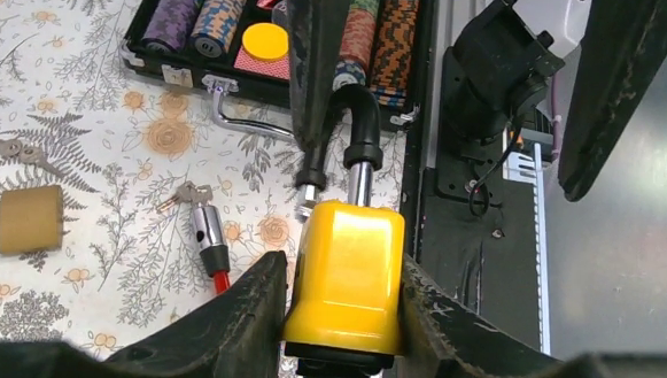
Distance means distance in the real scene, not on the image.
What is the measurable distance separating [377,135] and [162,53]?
408mm

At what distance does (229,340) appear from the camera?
3.23 inches

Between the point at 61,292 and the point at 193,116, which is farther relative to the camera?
the point at 193,116

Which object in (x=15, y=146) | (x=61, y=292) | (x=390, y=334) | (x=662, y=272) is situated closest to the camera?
(x=390, y=334)

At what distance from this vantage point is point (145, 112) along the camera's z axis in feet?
1.628

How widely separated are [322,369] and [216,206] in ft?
1.201

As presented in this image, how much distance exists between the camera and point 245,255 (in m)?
0.444

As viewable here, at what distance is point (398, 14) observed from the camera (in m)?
0.554

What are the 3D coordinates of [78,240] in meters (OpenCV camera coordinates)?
(-0.220, 0.045, 0.428)

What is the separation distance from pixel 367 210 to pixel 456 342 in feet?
0.147

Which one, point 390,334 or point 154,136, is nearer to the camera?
point 390,334

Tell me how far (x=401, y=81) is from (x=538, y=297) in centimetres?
25.3

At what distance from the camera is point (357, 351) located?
0.104 meters

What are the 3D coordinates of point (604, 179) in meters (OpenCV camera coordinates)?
(0.301, -0.010, 0.539)

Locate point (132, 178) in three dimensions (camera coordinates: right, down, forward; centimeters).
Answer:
(-18.6, -0.9, 46.2)

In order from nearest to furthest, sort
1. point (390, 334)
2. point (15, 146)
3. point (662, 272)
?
point (390, 334) → point (15, 146) → point (662, 272)

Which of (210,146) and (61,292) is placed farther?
(210,146)

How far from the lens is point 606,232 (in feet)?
1.664

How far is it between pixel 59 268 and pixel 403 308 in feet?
1.293

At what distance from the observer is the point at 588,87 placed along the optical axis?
128 mm

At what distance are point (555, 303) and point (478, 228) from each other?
10.1cm

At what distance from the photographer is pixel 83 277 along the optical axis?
41.4cm

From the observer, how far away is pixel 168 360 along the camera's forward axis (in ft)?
0.229
